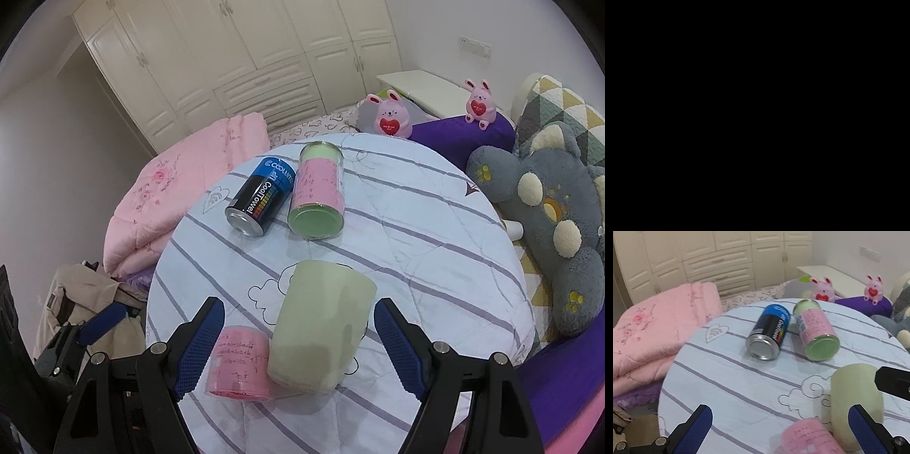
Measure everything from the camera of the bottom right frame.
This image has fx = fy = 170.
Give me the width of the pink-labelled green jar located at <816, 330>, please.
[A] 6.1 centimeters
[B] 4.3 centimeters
[A]
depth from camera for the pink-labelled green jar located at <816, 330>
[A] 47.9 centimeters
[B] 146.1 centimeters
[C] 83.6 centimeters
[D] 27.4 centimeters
[D]
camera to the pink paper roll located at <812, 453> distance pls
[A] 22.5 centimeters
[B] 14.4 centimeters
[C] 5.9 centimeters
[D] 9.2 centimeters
[B]
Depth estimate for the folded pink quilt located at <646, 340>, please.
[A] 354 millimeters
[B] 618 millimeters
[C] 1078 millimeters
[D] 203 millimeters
[B]
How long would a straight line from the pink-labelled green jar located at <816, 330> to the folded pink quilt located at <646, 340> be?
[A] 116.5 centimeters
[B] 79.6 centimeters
[B]
